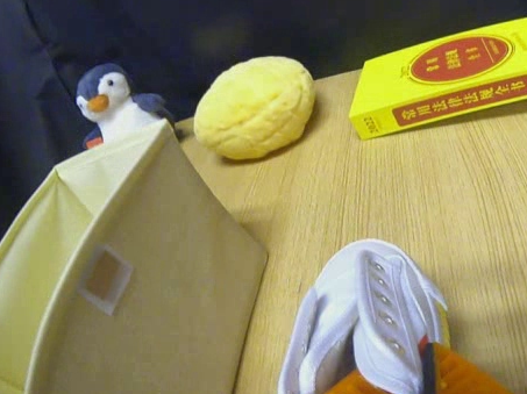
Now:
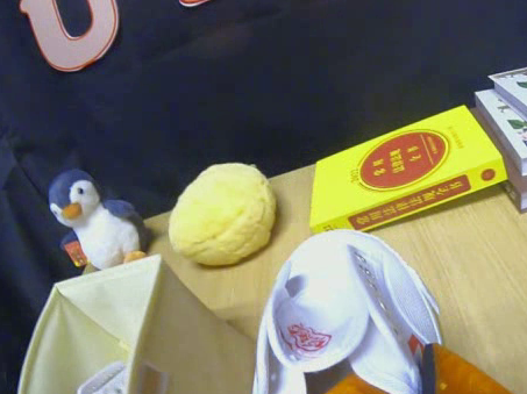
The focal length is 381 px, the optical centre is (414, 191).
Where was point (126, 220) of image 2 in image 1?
[154, 114]
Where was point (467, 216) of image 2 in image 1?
[526, 124]
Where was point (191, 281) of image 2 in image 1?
[207, 173]
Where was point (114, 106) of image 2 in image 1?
[159, 13]
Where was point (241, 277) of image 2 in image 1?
[265, 173]
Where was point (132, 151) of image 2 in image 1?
[173, 59]
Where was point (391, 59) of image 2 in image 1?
out of view
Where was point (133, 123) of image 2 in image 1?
[177, 30]
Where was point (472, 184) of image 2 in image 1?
out of view
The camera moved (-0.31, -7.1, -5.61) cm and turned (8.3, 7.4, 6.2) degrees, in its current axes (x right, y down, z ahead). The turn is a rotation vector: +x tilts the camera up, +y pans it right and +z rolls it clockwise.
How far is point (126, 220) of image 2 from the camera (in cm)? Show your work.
Match in image 1: (154, 114)
Lens distortion: too large to triangulate
Depth by eye ≈ 52.7 cm
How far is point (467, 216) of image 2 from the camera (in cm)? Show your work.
Match in image 1: (526, 124)
Lens distortion: too large to triangulate
Depth by eye ≈ 49.5 cm
